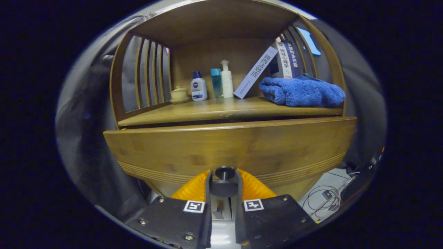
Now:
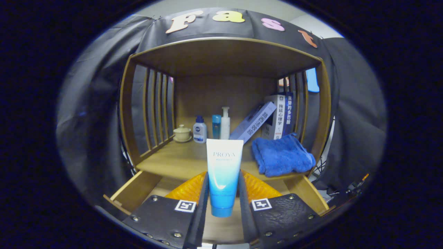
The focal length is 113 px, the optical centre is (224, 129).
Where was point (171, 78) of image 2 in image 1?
[166, 48]
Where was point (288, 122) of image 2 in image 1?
[295, 65]
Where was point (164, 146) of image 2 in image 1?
[159, 107]
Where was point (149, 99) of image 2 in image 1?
[144, 61]
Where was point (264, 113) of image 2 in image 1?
[266, 55]
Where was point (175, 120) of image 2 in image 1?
[172, 85]
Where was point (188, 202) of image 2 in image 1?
on the gripper
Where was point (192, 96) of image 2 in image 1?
[189, 60]
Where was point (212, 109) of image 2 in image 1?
[211, 68]
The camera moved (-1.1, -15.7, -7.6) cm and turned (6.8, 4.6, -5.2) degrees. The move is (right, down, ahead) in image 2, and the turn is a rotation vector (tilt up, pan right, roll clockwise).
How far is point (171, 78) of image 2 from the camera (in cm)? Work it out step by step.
In image 1: (166, 48)
Lens distortion: too large to triangulate
Depth ≈ 49.2 cm
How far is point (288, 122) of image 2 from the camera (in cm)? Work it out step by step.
In image 1: (295, 65)
Lens distortion: too large to triangulate
Depth ≈ 38.4 cm
